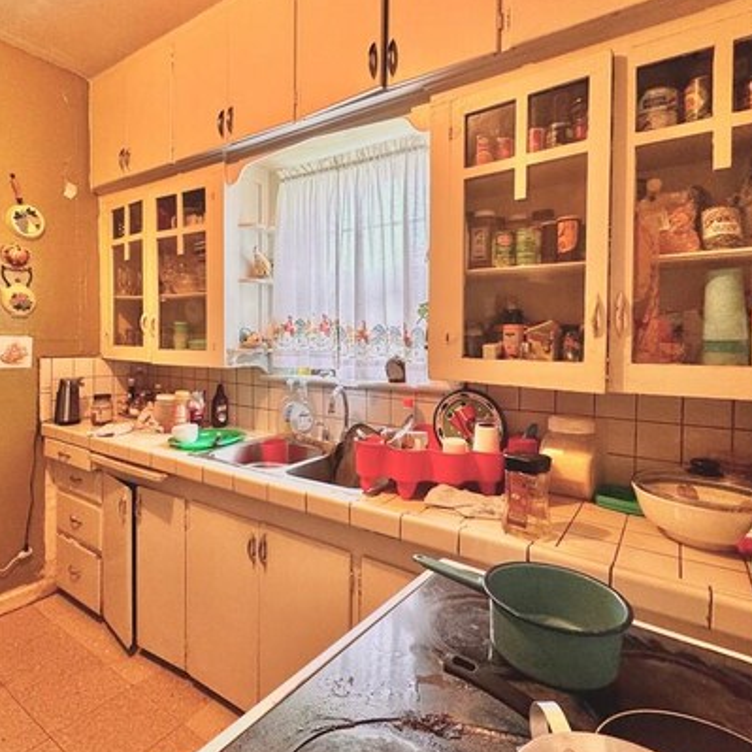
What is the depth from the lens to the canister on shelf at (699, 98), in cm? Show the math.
Edge pixels: (696, 75), (698, 120)
True size across the view ~ 9.9 cm
Size in the image = sqrt((698 - 696)**2 + (120 - 75)**2) = 45 px
Focal length ~ 480 px
Distance = focal length * true size / size in the image = 480 * 9.9 / 45 = 105.6 cm
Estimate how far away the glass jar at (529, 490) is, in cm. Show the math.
Edge pixels: (527, 453), (526, 536)
True size across the view ~ 18.7 cm
Size in the image = sqrt((527 - 526)**2 + (536 - 453)**2) = 83 px
Distance = focal length * true size / size in the image = 480 * 18.7 / 83 = 108.1 cm
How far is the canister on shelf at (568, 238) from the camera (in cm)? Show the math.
Edge pixels: (568, 215), (568, 261)
True size across the view ~ 11.7 cm
Size in the image = 261 - 215 = 46 px
Distance = focal length * true size / size in the image = 480 * 11.7 / 46 = 122.1 cm
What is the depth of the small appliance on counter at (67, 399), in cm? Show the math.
Edge pixels: (67, 377), (67, 426)
True size across the view ~ 23.5 cm
Size in the image = 426 - 377 = 49 px
Distance = focal length * true size / size in the image = 480 * 23.5 / 49 = 230.2 cm
